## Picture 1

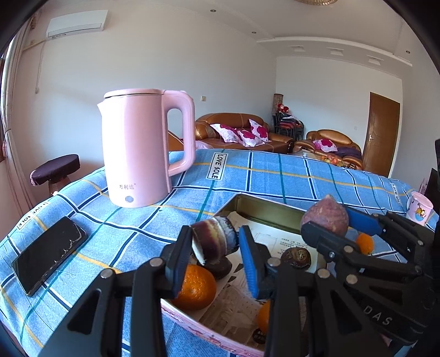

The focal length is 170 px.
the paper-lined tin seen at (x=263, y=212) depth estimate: 26 cm
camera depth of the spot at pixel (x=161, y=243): 22 cm
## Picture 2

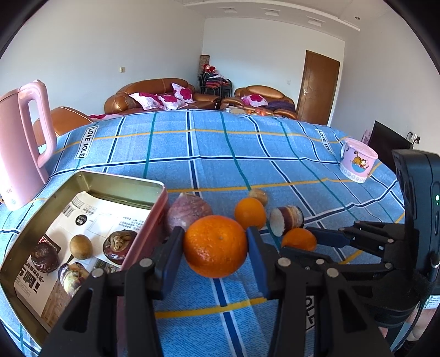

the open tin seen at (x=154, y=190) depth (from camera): 18 cm
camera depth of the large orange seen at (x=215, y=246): 10 cm
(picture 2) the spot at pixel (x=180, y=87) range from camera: 263 cm
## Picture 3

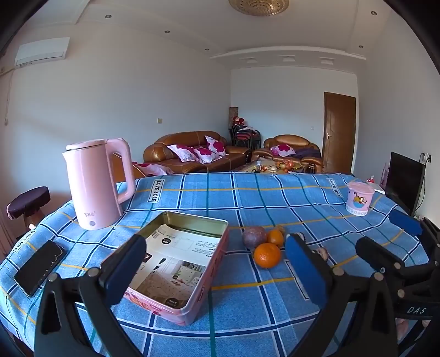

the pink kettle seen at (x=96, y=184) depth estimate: 33 cm
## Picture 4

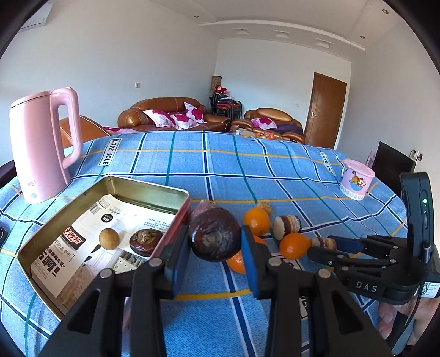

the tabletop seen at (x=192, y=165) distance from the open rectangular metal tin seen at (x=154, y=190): 14 cm
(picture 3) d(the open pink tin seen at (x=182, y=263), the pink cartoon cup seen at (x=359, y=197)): 50 cm
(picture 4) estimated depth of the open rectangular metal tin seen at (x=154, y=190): 22 cm
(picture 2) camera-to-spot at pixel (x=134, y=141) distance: 30 cm
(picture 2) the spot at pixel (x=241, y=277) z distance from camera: 14 cm
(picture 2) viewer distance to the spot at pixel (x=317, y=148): 38 cm
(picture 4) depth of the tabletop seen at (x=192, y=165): 35 cm
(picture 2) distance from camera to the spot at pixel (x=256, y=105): 289 cm
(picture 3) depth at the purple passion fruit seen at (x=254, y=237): 28 cm
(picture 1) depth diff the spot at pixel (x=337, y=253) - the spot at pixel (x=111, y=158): -17 cm
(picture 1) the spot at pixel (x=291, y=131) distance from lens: 341 cm
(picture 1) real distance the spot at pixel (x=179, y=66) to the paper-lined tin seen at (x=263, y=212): 261 cm
